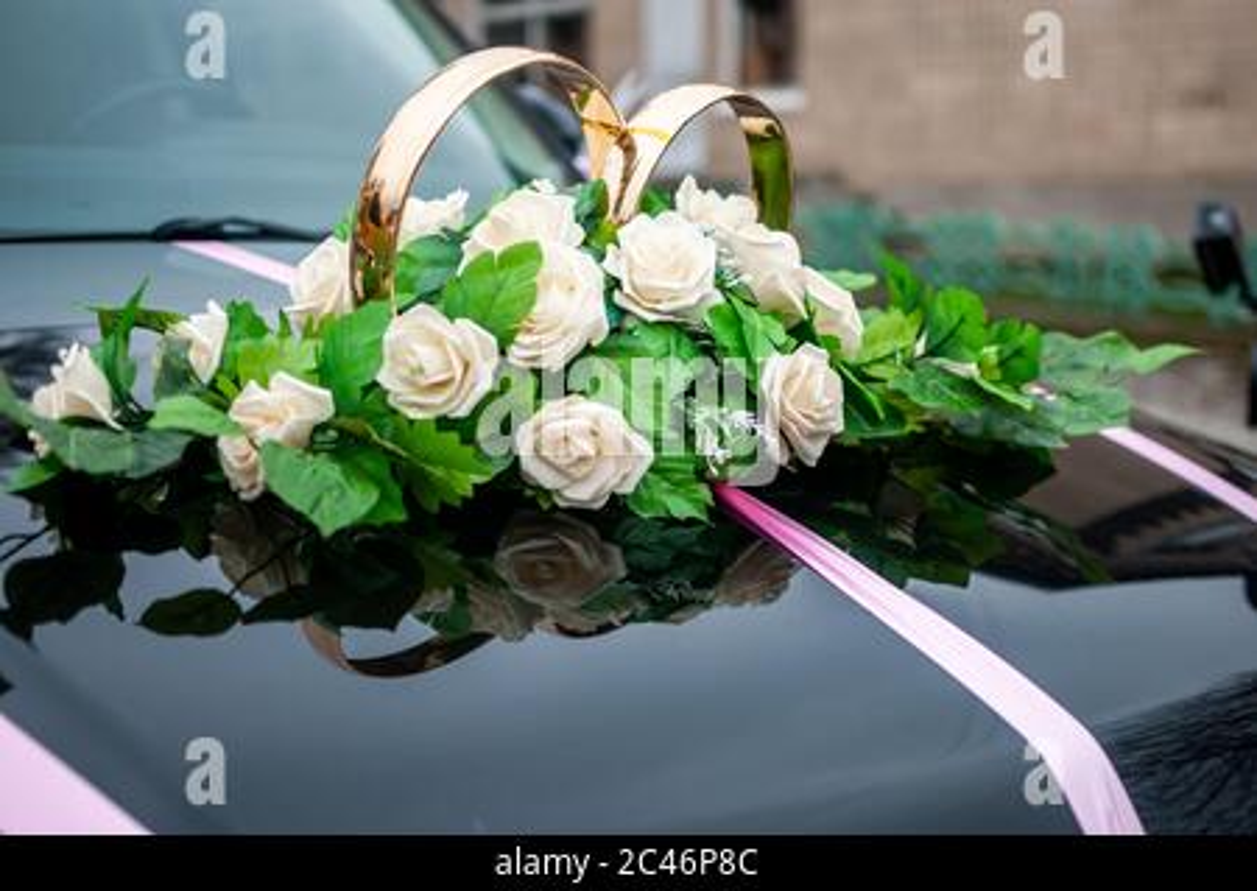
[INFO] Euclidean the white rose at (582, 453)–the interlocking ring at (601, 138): 0.26 m
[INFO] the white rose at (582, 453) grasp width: 0.07 m
